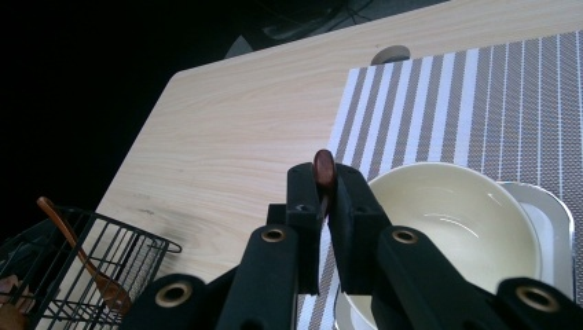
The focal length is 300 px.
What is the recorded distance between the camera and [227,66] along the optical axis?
0.604 meters

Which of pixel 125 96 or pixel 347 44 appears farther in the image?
pixel 125 96

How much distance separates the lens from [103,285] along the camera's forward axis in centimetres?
35.7

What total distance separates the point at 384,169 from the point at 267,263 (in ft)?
0.884

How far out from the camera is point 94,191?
3.606 ft

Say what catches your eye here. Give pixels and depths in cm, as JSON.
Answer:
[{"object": "bowl", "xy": [454, 227], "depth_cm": 23.9}]

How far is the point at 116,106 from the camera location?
1178mm

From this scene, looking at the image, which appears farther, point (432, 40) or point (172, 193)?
point (172, 193)

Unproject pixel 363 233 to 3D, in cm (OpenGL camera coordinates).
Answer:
(1.8, -1.7, -7.5)

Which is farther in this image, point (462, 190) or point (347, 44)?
point (347, 44)

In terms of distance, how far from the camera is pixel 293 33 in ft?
5.694

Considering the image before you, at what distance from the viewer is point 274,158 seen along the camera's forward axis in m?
0.405

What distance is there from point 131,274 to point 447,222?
43.5 centimetres

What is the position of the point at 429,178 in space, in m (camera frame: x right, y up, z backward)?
(0.104, -0.010, -0.223)

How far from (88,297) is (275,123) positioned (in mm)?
410

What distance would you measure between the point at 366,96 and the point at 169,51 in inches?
51.00

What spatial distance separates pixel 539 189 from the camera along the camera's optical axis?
0.706ft

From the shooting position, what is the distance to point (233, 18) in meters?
1.743
